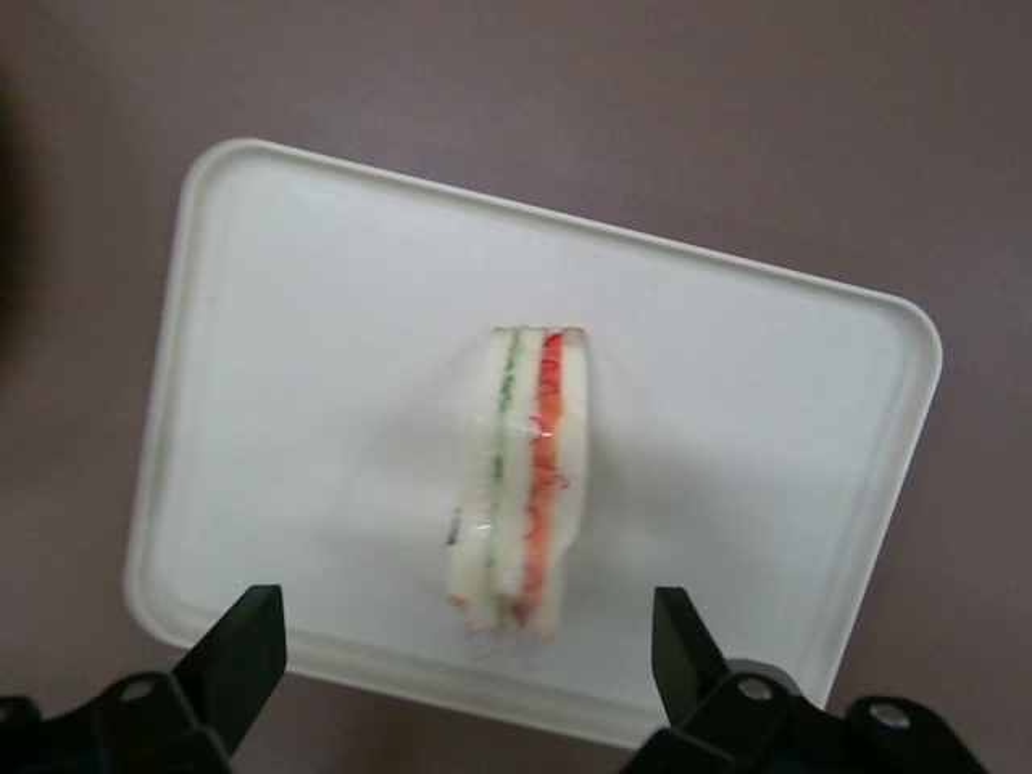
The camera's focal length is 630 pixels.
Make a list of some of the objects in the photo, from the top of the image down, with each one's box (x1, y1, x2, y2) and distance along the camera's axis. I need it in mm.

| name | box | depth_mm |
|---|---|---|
| white plastic tray | [126, 140, 942, 745] | 318 |
| wrapped sandwich | [448, 327, 589, 637] | 249 |

